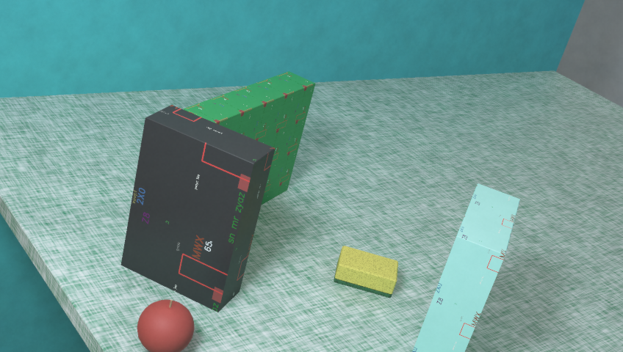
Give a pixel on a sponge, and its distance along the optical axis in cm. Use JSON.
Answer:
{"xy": [366, 271], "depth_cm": 122.0}

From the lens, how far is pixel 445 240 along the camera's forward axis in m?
1.43

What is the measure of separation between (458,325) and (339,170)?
58.8cm

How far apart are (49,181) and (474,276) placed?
680mm

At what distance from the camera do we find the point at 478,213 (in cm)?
105.3

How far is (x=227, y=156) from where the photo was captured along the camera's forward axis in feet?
3.32

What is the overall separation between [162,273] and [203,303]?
0.07 meters

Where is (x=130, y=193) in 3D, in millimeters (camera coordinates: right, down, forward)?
(-288, 27, 1317)

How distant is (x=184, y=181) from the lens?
1051mm

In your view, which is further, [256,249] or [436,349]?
[256,249]

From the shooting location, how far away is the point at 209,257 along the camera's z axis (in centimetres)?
107.8

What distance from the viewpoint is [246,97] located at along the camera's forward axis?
4.056 ft

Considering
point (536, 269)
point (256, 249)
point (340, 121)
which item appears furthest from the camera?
point (340, 121)

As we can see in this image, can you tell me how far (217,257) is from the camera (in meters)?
1.07

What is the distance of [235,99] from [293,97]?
124 millimetres

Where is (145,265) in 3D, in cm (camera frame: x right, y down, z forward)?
(-22.6, 12.1, 112.6)

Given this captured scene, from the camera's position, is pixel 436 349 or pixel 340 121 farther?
pixel 340 121

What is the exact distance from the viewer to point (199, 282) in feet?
3.61
